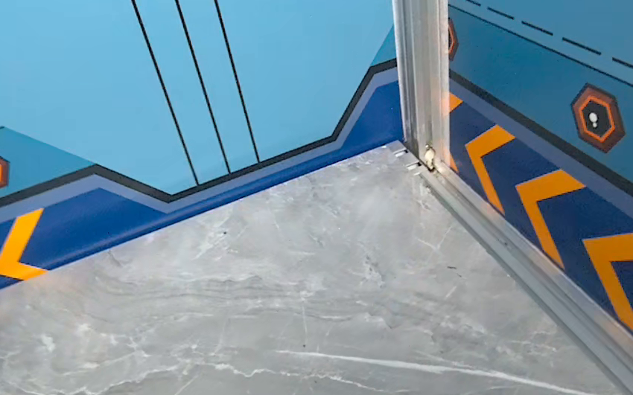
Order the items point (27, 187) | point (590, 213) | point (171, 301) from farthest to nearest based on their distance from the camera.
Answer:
point (27, 187) > point (171, 301) > point (590, 213)

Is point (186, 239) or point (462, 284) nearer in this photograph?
point (462, 284)

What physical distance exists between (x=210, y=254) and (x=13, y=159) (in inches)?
8.31

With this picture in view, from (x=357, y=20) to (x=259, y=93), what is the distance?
0.409ft

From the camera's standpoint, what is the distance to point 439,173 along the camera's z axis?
1.949 ft

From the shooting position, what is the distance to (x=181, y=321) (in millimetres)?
428

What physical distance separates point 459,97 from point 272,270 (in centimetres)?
26.2

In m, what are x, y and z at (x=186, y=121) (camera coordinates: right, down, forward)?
(-0.138, -0.075, 0.515)

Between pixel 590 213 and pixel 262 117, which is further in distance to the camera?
pixel 262 117

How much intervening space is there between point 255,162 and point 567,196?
0.31 m

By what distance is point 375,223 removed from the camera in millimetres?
483

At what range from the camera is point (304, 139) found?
22.66 inches

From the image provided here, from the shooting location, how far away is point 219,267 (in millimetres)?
471

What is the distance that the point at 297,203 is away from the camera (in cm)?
52.5

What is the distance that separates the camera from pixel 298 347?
1.279 ft

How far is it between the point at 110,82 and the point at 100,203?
12.7 cm

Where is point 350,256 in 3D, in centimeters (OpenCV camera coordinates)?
(2.8, 4.9, 45.5)

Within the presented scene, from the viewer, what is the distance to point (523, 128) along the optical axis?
1.479ft

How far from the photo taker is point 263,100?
1.750 feet

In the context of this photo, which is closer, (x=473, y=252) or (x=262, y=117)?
(x=473, y=252)

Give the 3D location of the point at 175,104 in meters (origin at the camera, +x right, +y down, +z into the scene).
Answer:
(-0.146, -0.090, 0.502)

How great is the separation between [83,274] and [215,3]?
285 mm

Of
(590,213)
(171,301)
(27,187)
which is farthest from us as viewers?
(27,187)
